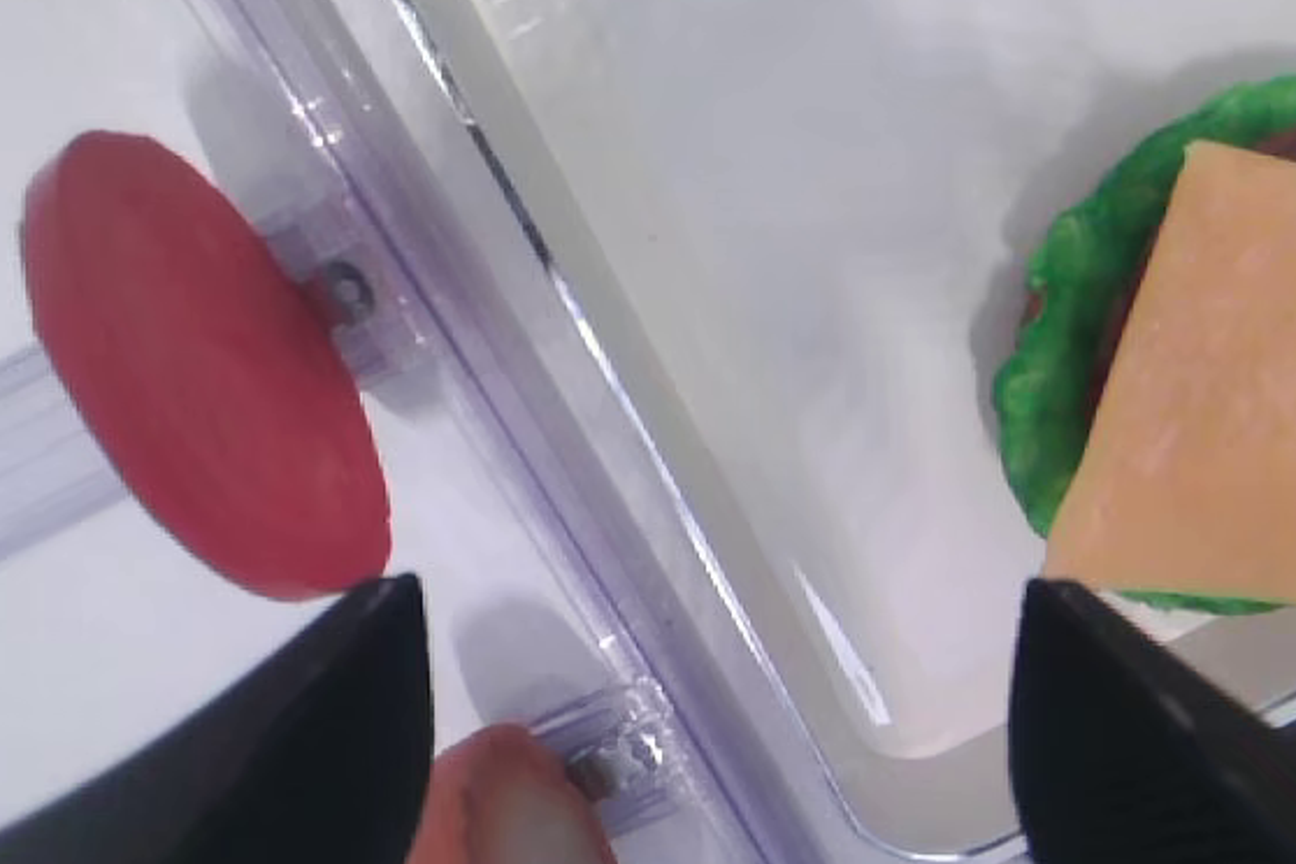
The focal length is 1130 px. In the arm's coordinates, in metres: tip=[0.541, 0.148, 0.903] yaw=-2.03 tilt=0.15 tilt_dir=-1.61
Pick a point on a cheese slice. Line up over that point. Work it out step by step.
Cheese slice: at (1273, 447)
Spot straight below the gripper: (634, 319)
Gap right in the picture ≈ 0.114 m
Gap up in the picture ≈ -0.017 m
Picture right, in the arm's axes = (cos(yaw), sin(yaw)) = (cos(-2.03), sin(-2.03)) = (-0.443, -0.896)
Picture up, in the arm's axes = (-sin(yaw), cos(yaw)) = (0.896, -0.443)
Move = gap right × picture right + gap up × picture up = 0.114 × (-0.443, -0.896) + (-0.017) × (0.896, -0.443) = (-0.066, -0.095) m
New position = tip + move = (0.541, 0.148) + (-0.066, -0.095) = (0.475, 0.053) m
Length of the move = √((-0.066)² + (-0.095)²) = 0.116 m
Lined up before moving (within 0.02 m)? 0.116 ≥ 0.02, so no
